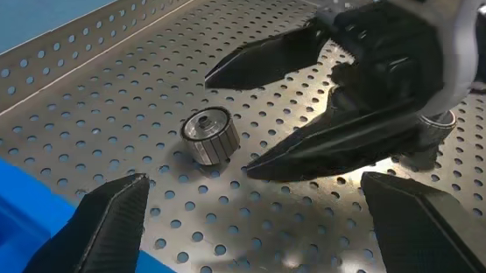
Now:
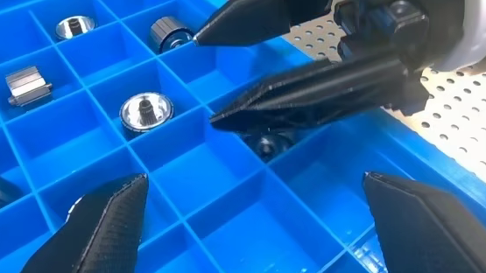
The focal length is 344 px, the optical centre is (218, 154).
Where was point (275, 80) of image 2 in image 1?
moved
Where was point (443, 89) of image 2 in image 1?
hidden
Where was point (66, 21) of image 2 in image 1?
out of view
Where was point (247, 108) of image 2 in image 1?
moved
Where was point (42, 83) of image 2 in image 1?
out of view
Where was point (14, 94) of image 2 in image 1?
out of view
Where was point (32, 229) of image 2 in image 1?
out of view
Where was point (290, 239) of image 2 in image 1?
out of view
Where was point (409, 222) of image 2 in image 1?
on the gripper
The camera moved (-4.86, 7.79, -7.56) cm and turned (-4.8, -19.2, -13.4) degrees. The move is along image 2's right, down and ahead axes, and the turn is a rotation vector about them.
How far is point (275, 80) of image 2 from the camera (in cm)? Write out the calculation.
In image 1: it moved, so can't triangulate
Depth ≈ 13.3 cm
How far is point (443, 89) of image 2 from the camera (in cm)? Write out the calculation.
In image 1: hidden, so can't triangulate
Depth ≈ 29.0 cm
